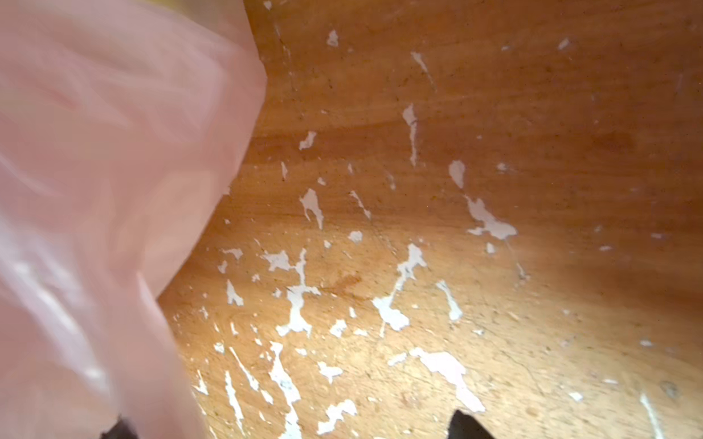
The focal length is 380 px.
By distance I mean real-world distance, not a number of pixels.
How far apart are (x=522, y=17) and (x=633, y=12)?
0.03m

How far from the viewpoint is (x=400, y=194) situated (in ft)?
0.55

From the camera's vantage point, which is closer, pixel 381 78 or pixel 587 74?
pixel 587 74

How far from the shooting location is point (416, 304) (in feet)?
0.55

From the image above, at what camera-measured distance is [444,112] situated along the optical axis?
154 millimetres

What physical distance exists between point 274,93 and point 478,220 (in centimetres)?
11.5

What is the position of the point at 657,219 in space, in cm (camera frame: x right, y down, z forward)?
(8.8, 0.0, 12.8)

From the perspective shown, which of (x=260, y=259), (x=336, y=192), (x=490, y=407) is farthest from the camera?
(x=260, y=259)

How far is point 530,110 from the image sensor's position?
0.461ft

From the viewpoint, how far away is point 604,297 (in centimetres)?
13.5

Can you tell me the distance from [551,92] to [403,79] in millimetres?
53

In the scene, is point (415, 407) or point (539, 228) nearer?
point (539, 228)

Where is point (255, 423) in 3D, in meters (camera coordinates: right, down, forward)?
(-0.059, 0.114, 0.223)

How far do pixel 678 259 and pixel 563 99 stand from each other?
5.5 centimetres

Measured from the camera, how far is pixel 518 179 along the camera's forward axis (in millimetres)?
144

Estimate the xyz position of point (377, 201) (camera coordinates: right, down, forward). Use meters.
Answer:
(0.010, -0.008, 0.171)

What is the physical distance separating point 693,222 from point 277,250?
0.16m

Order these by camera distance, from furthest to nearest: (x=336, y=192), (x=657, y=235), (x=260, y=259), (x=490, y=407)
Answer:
(x=260, y=259)
(x=336, y=192)
(x=490, y=407)
(x=657, y=235)

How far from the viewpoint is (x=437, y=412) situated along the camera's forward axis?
0.546 ft

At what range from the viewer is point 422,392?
0.553 feet

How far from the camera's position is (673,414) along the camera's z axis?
0.13 m

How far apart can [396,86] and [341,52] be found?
0.03m
